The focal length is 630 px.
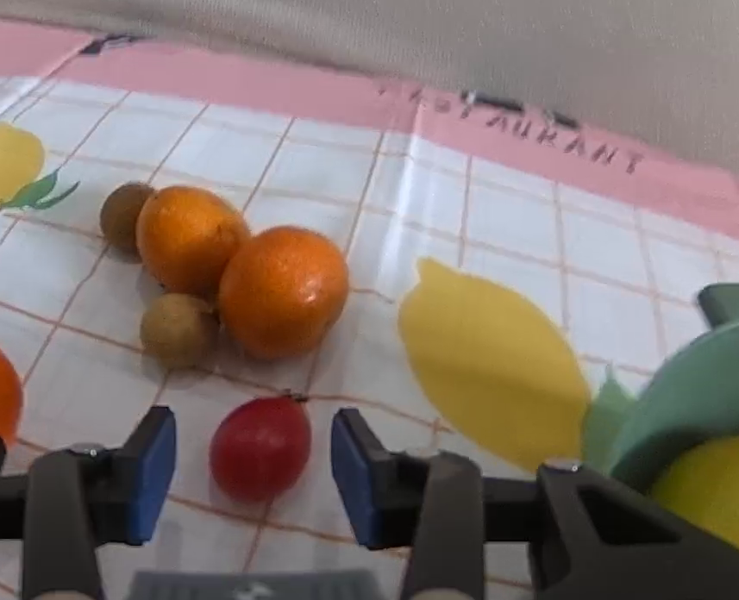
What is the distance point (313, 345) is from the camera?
0.223 m

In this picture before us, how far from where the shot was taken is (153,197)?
0.233 meters

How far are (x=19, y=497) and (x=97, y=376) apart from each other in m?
0.147

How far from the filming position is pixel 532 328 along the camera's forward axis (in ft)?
0.870

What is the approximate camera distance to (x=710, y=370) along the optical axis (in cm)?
17.3

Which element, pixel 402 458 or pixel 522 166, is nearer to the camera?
pixel 402 458

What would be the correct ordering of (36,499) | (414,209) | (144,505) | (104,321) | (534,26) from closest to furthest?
(36,499) < (144,505) < (104,321) < (414,209) < (534,26)

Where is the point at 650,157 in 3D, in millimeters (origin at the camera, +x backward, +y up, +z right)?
(-395, 91, 190)

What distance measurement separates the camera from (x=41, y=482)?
82mm

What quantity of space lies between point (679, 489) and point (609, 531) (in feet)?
0.385

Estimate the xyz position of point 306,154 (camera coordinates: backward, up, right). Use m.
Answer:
(-0.321, 0.073, -0.031)

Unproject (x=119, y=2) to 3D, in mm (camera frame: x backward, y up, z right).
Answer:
(-431, 230, -185)

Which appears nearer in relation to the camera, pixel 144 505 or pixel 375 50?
pixel 144 505

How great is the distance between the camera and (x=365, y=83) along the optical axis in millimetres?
380

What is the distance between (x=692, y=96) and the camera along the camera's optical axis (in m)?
0.414

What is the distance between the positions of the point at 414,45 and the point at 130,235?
10.46 inches

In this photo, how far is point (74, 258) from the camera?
25.3 cm

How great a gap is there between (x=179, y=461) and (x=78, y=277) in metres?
0.095

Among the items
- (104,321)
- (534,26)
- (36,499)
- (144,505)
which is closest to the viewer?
(36,499)

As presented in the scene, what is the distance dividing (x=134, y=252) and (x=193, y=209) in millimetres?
47

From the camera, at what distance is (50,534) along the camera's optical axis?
0.068m

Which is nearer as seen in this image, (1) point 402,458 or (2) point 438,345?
(1) point 402,458

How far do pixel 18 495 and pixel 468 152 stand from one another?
30.7 centimetres
